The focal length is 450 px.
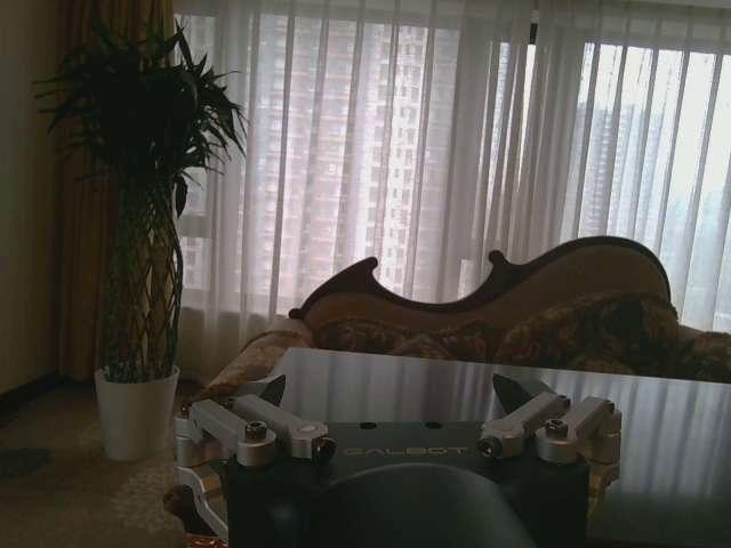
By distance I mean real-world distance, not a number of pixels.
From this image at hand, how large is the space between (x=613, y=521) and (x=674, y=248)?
275.4 cm

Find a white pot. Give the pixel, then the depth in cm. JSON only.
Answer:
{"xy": [134, 412], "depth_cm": 177.7}

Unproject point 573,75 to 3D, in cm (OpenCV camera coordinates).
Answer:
(116.4, -113.1, 248.7)

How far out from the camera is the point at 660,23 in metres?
2.459

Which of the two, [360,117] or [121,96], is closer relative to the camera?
[121,96]

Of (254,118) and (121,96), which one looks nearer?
(121,96)

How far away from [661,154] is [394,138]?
1519mm

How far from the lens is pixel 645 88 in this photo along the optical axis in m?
2.491

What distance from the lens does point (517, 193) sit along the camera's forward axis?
2526 millimetres

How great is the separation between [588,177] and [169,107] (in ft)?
7.146

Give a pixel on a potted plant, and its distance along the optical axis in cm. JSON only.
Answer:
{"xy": [137, 230], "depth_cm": 181.2}

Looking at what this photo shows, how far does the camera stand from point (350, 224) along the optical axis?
99.42 inches

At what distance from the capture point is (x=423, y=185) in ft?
8.247

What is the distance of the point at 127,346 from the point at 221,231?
0.909 m

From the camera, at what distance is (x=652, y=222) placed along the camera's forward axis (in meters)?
2.555

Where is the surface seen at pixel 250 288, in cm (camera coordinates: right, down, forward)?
(-64.9, 5.4, 255.6)

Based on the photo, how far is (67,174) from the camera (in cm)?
232.8

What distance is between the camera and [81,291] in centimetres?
235.4
